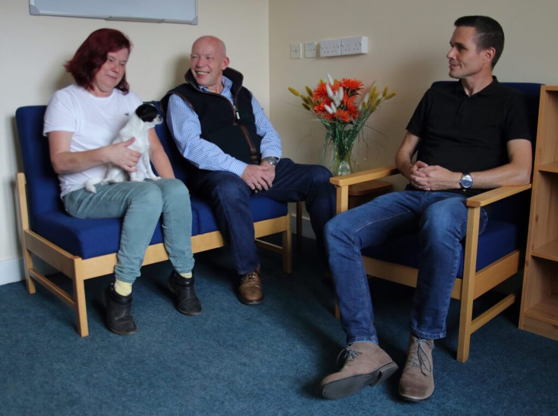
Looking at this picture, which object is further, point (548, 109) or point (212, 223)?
point (212, 223)

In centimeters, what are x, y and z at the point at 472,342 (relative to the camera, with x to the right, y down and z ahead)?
(73, 50, 207)

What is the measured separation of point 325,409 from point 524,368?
2.41 ft

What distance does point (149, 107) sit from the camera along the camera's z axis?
2230 mm

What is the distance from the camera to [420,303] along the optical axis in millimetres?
1812

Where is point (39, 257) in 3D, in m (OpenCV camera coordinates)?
(-1.12, 0.23, 2.58)

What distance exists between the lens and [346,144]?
110 inches

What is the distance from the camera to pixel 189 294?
235 cm

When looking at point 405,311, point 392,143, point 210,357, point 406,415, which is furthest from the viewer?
point 392,143

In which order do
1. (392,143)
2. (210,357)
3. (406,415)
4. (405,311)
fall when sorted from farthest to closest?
(392,143) → (405,311) → (210,357) → (406,415)

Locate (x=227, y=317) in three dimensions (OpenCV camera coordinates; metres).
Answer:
(-0.22, 0.46, 2.31)

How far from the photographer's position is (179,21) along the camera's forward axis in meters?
3.03

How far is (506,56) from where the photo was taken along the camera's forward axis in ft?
7.81

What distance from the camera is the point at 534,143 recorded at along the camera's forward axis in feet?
6.83

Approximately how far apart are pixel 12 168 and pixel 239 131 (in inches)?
43.7

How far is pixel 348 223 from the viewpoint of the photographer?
1978 mm

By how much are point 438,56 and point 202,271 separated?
1.57 meters

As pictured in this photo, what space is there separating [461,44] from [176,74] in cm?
162

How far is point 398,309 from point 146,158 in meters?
1.26

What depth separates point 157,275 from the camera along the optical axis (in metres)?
2.80

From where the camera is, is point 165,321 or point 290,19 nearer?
point 165,321

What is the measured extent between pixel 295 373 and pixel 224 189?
2.89 ft

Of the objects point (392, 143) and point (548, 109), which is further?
point (392, 143)
